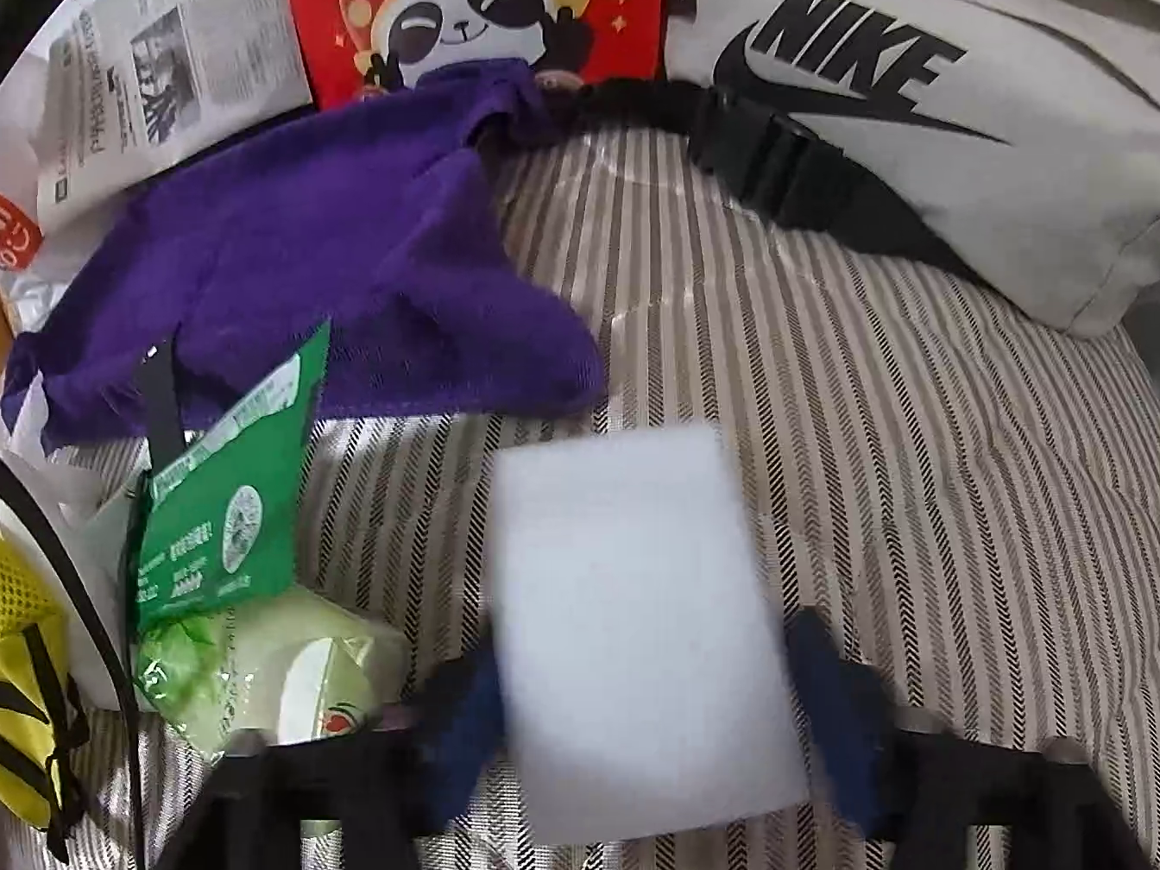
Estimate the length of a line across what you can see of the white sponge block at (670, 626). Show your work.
Real span ≈ 5.5 cm
Edge pixels: (497, 656), (777, 609)
Span in the image = √((777 - 497)² + (656 - 609)²) = 284 px
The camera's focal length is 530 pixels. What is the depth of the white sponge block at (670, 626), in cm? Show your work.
Distance from the camera = focal length · real span / span in the image = 530 · 5.5 / 284 = 10.3 cm
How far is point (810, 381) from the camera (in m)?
0.162
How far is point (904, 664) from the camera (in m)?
0.118
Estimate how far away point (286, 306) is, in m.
0.175
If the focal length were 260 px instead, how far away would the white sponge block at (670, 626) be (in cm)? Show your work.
Distance from the camera = focal length · real span / span in the image = 260 · 5.5 / 284 = 5.0 cm
